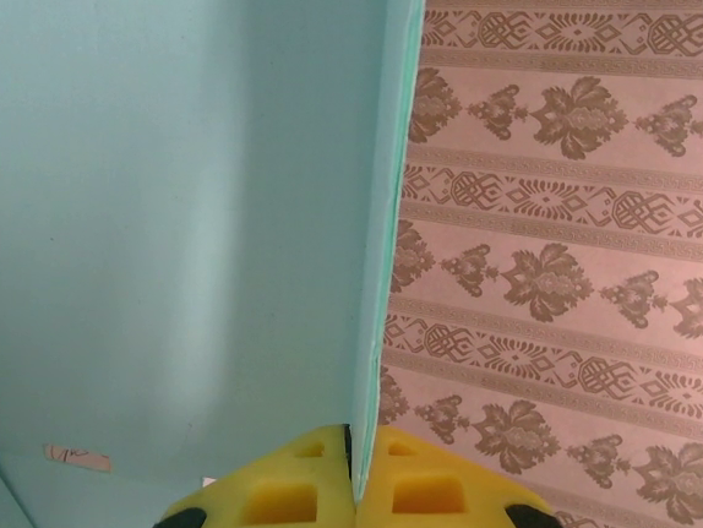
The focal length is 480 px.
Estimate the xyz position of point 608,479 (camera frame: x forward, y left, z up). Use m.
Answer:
(0.406, -0.220, -0.185)

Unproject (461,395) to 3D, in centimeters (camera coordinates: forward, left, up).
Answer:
(44.2, -10.2, -12.1)

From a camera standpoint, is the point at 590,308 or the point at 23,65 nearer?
the point at 23,65

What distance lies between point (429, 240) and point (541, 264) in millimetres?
101

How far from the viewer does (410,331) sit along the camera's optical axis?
455 millimetres

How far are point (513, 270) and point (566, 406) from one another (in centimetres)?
12.7

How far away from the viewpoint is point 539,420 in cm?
42.2

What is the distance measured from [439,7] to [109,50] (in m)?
0.407

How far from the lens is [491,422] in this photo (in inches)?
17.10

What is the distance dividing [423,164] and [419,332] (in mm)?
157

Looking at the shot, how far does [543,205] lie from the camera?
16.36 inches

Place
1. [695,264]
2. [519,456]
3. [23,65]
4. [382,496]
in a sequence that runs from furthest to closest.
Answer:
[519,456], [695,264], [23,65], [382,496]

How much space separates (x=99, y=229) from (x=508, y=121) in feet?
1.266

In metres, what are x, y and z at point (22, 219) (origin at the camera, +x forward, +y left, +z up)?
(0.115, 0.080, 0.011)

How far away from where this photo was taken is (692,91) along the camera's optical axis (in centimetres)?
37.9

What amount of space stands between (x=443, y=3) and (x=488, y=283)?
259 millimetres

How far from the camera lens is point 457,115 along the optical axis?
1.428 ft

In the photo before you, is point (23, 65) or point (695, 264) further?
point (695, 264)

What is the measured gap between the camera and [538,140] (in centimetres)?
41.5

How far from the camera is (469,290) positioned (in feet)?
1.434

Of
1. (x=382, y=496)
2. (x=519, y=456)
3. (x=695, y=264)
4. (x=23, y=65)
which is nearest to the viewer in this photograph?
(x=382, y=496)

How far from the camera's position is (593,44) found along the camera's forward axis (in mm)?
400

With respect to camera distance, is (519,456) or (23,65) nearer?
(23,65)
